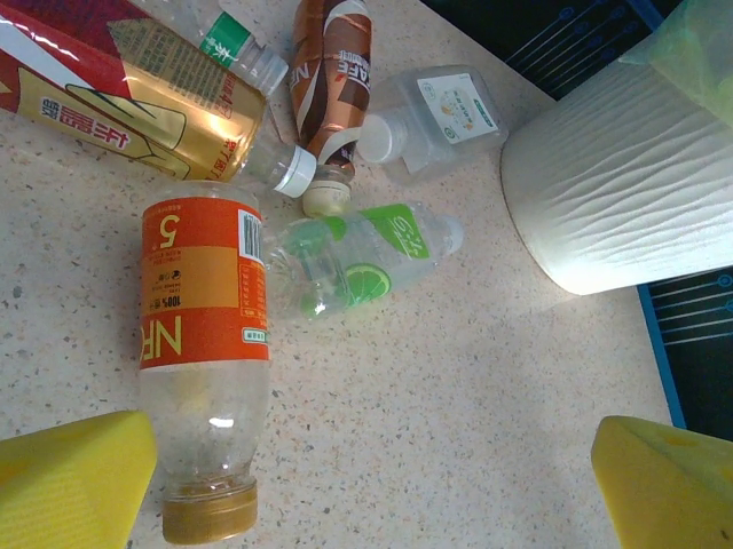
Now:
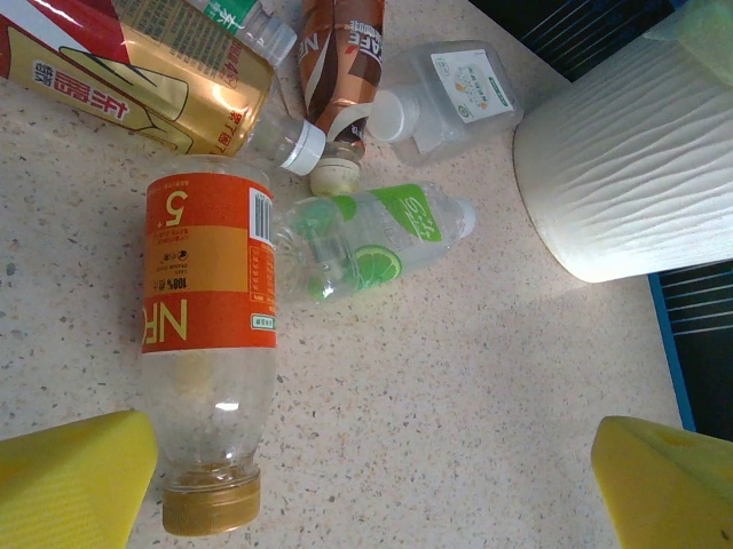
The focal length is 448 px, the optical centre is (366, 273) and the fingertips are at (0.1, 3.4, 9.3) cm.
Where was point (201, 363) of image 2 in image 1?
[196, 377]
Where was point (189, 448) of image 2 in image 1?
[187, 461]
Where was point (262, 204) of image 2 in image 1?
[251, 224]
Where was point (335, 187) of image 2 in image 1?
[326, 207]
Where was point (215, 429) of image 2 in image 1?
[212, 442]
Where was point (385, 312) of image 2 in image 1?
[377, 327]
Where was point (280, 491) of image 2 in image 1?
[276, 503]
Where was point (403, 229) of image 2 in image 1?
[392, 247]
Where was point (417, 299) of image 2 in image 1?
[408, 313]
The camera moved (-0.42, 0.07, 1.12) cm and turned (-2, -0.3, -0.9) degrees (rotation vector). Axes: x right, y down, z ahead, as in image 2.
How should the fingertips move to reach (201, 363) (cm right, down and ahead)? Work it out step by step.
Match in image 1: (196, 377)
Lens distortion: small
Without the rotation = (196, 377) rotated by (2, 0.3, 0.9) degrees = (198, 358)
Parallax in y = 358 - 363 = -5 px, too small to triangulate
Estimated depth: about 18.1 cm
Right of the camera = (x - centre x) * depth / focal length = (201 - 366) * 18.1 / 448 = -6.7 cm
Down from the camera = (y - centre y) * depth / focal length = (363 - 273) * 18.1 / 448 = 3.6 cm
Offset = (right, down, depth) - fingertips = (-6.7, 3.6, 18.1) - (0.1, 3.4, 9.3) = (-6.8, 0.2, 8.8) cm
Between the fingers? no
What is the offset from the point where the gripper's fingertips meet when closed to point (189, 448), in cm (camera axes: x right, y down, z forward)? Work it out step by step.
Match in image 1: (187, 461)
Lens distortion: small
Without the rotation = (187, 461) rotated by (2, 0.3, 0.9) degrees = (189, 440)
Parallax in y = 440 - 448 = -8 px, too small to triangulate
Estimated depth: about 17.8 cm
Right of the camera = (x - centre x) * depth / focal length = (189 - 366) * 17.8 / 448 = -7.0 cm
Down from the camera = (y - centre y) * depth / focal length = (448 - 273) * 17.8 / 448 = 7.0 cm
Offset = (right, down, depth) - fingertips = (-7.0, 7.0, 17.8) - (0.1, 3.4, 9.3) = (-7.1, 3.6, 8.5) cm
Between the fingers? no
